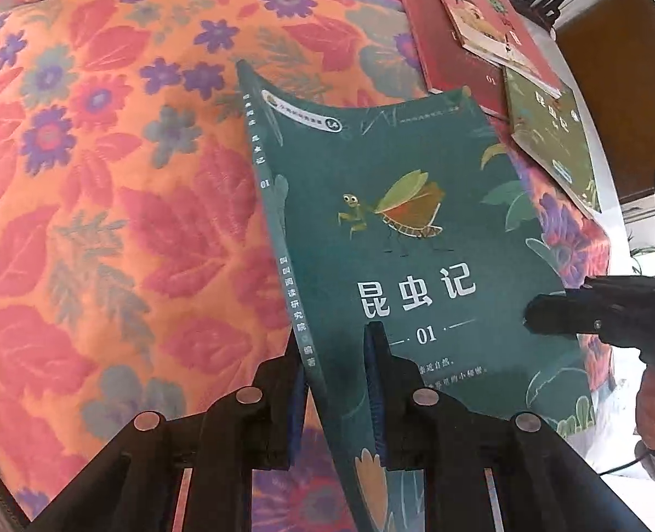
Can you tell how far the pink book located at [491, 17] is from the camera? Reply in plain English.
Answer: The camera is separated from the pink book located at [491, 17] by 29.2 cm.
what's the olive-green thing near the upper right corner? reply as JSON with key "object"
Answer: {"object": "book"}
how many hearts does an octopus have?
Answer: three
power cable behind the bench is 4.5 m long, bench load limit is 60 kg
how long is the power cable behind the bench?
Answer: 4.5 m
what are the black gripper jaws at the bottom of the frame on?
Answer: a dark green book
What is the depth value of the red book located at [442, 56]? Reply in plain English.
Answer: The red book located at [442, 56] sits 24.2 cm from the camera.
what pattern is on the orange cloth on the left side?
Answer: flowers and leaves
